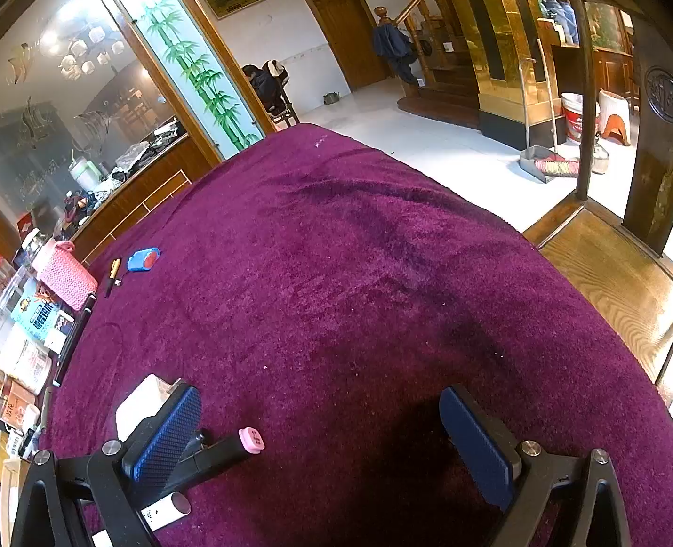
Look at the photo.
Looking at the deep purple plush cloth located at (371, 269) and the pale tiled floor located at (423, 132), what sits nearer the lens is the deep purple plush cloth.
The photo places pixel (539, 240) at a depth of 47.1 centimetres.
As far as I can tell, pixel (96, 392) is 21.0 centimetres from the camera.
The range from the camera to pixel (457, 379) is 11.4 centimetres.
